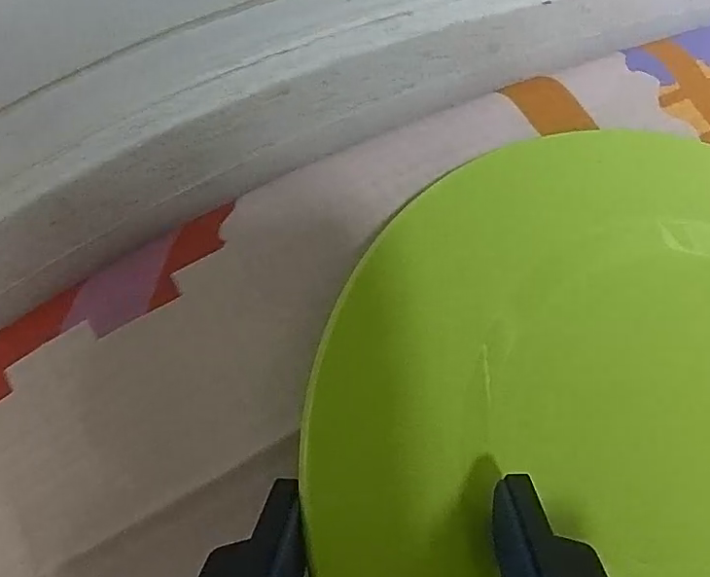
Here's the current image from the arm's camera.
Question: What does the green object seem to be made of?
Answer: It seems to be made of plastic.

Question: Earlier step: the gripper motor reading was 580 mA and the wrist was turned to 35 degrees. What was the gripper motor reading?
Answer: 580 mA

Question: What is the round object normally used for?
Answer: It is a plate, normally used for serving or holding food.

Question: Depth-wise, which is further back, the lime-green plate at column 651, row 382 or the surface at column 429, row 559?
Answer: the lime-green plate at column 651, row 382

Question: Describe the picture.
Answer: A lime-green plate sits between two dark gripper fingers on a pale surface with colourful patterned patches, next to a whitish raised edge.

Question: Identify the one closer to the camera: the surface at column 408, row 418 or the surface at column 183, row 289.
Answer: the surface at column 408, row 418

Question: In terms of distance from the camera, does the surface at column 598, row 114 exceed the surface at column 391, row 429? (Y/N)
Answer: Y

